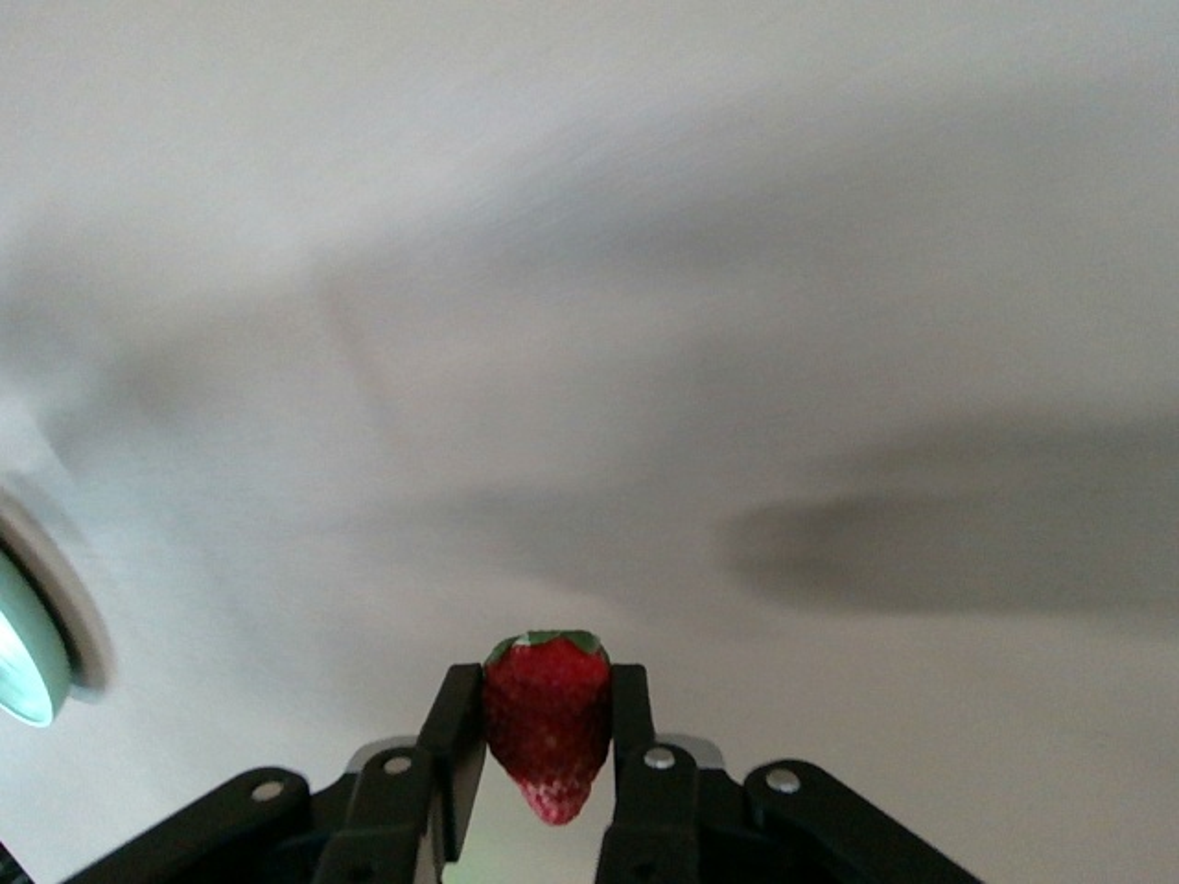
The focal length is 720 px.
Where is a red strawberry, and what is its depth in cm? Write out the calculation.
Location: (546, 680)
Endpoints: (547, 630), (547, 822)
Size in pixels = 822 - 630 = 192 px
Actual size ~ 4.0 cm
Distance from the camera = focal length * actual size / size in pixels = 720 * 4.0 / 192 = 15.0 cm
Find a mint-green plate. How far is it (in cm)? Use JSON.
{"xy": [34, 663], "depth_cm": 43.7}
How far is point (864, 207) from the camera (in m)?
0.14
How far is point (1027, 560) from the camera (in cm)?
16.2
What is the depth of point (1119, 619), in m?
0.16
